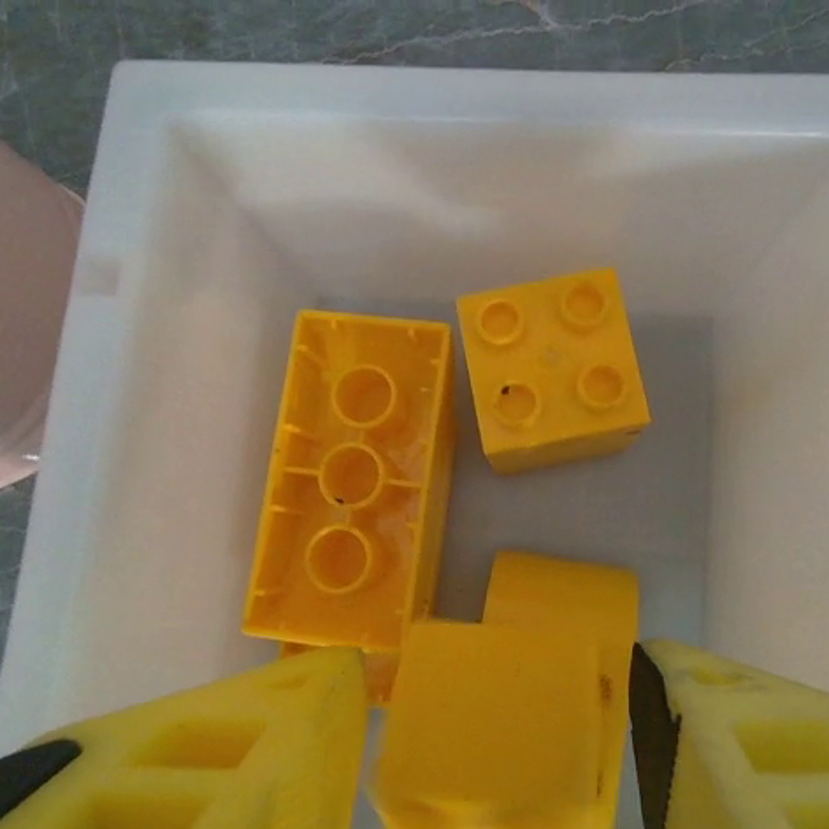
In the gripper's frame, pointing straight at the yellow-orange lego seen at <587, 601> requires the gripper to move down.
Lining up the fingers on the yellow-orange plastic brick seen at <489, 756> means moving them 0.0 inches to the left and 0.6 inches down.
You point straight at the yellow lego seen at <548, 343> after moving 0.4 inches to the right and 1.2 inches up.
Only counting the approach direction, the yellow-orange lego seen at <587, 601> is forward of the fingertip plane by 1.8 inches.
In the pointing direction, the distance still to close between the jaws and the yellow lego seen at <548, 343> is 2.1 inches.
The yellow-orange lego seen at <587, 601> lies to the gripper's right.
